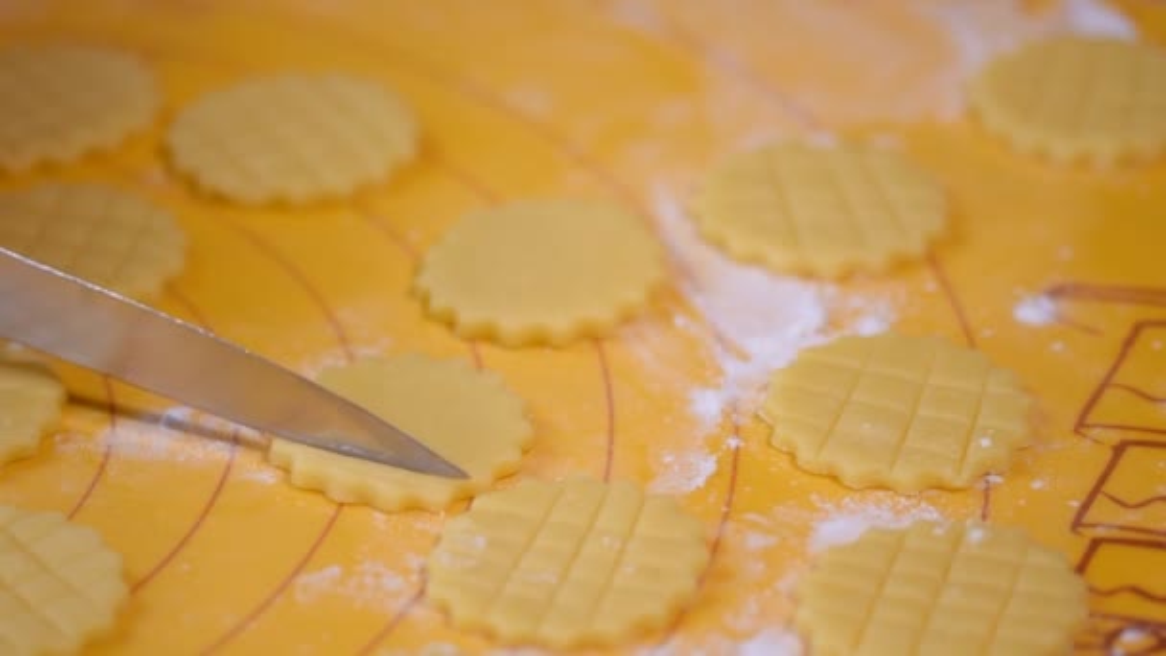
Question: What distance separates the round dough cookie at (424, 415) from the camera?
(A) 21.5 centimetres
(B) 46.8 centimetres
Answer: B

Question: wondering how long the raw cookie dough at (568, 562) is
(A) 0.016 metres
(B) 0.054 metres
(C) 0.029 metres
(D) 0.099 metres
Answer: B

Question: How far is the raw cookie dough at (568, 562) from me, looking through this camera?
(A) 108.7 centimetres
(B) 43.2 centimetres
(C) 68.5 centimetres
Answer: B

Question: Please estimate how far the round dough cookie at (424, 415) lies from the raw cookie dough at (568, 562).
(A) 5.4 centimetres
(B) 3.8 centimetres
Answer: A

